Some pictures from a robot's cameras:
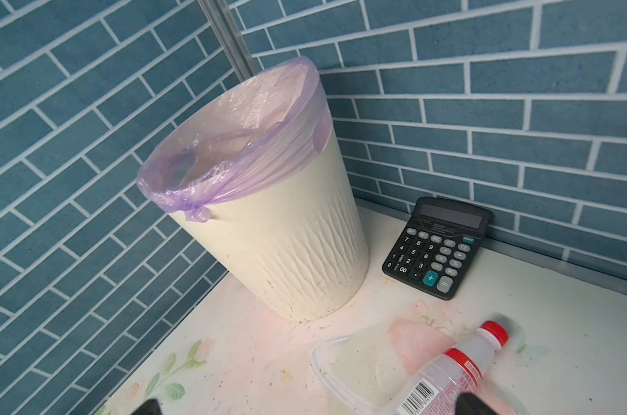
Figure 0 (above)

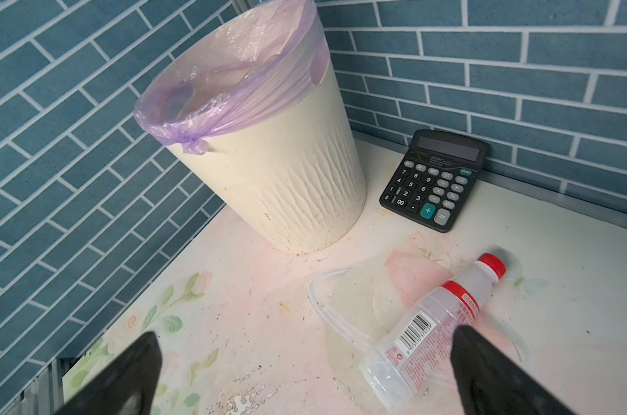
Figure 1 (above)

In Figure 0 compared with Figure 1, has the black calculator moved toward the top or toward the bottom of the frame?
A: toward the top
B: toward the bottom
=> B: toward the bottom
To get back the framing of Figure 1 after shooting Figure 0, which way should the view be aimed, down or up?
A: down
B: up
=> A: down
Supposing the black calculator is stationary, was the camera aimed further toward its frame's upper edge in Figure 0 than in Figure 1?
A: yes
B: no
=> A: yes
